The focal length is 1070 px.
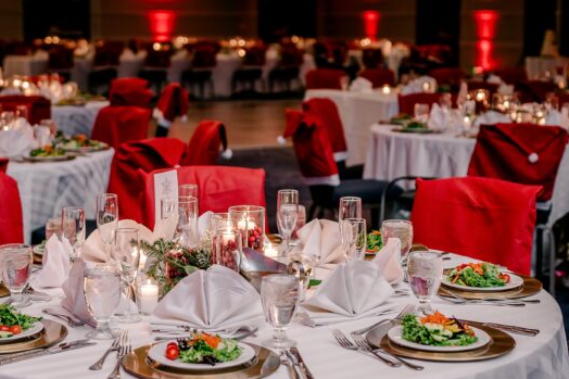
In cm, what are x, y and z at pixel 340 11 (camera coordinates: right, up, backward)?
(134, 427, -2552)

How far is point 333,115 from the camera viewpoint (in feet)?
23.9

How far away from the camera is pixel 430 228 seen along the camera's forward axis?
3.67 metres

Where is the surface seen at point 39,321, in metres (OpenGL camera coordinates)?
(-0.57, -0.31, -2.47)

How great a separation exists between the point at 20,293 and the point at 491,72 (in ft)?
36.2

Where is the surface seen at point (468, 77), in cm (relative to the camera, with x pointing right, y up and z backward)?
(248, 151, -1435)

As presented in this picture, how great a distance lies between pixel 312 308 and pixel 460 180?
117 cm

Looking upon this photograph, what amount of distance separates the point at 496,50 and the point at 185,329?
733 inches

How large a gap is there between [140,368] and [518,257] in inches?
67.4

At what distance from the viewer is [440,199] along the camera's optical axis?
3671 millimetres

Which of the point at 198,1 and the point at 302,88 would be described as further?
the point at 198,1

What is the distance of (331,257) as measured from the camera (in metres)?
3.10

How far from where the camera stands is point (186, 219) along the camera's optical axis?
9.61ft

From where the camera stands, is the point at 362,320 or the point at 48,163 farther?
the point at 48,163

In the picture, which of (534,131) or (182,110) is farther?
(182,110)

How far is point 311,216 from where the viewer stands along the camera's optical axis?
776cm

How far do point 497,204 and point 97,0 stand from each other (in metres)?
21.1

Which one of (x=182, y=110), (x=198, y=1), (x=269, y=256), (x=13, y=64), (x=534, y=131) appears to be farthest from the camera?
(x=198, y=1)

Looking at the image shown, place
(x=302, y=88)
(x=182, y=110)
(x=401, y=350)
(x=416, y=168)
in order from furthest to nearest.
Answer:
(x=302, y=88)
(x=182, y=110)
(x=416, y=168)
(x=401, y=350)

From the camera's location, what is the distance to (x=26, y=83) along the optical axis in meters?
9.78

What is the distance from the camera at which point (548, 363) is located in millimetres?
2419

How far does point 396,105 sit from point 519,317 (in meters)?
6.90

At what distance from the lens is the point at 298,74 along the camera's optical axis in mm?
19125
